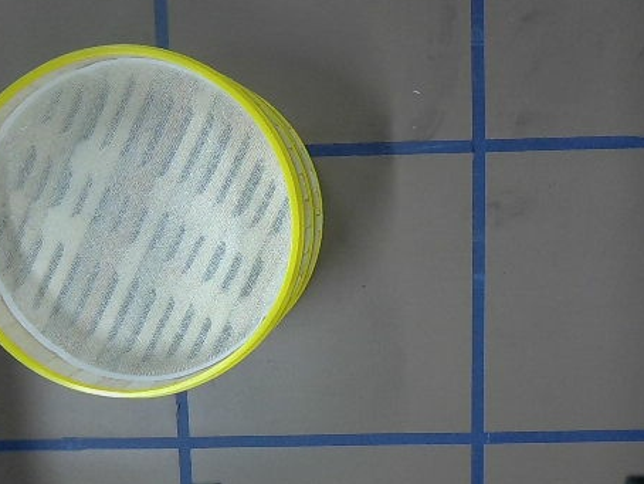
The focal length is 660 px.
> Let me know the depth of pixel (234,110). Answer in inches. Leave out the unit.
16.8
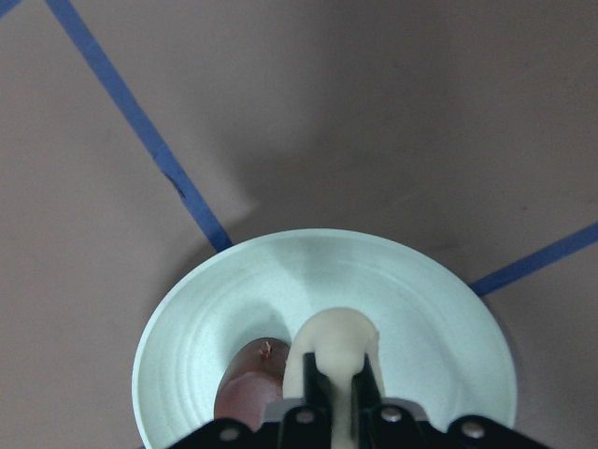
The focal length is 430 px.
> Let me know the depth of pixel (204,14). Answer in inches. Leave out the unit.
7.7
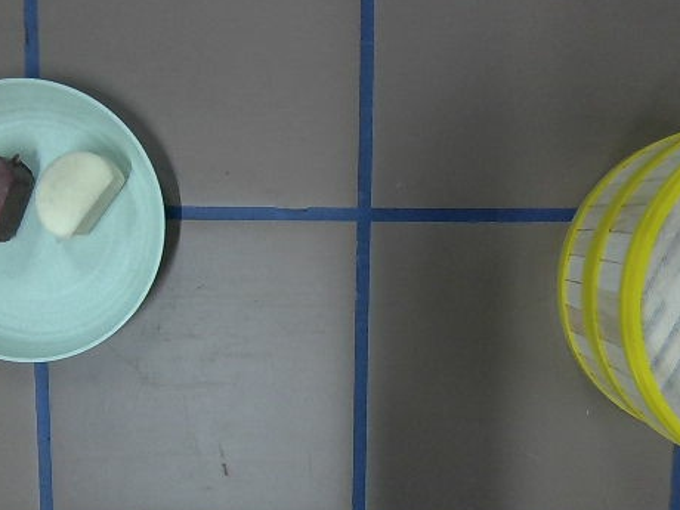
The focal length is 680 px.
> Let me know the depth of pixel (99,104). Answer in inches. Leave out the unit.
18.6
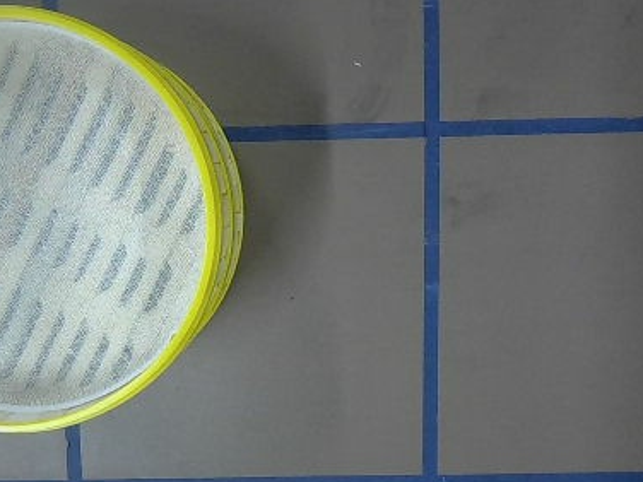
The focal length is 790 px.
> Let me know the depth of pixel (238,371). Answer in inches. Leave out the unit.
20.8
